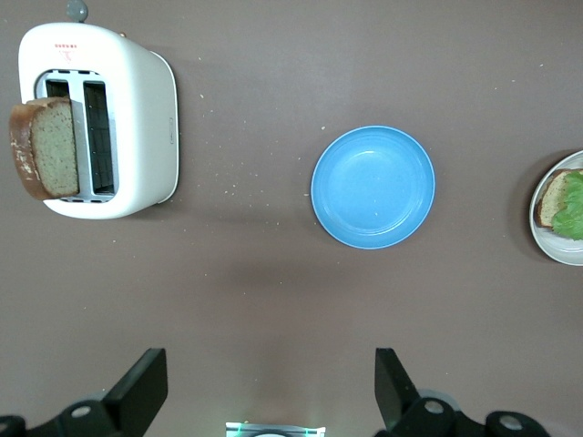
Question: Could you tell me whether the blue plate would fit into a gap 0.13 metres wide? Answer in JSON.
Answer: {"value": false}

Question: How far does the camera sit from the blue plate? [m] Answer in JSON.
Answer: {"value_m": 0.575}

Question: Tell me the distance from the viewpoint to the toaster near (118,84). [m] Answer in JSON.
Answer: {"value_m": 0.394}

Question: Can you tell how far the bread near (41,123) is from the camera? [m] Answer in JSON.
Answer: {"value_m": 0.353}

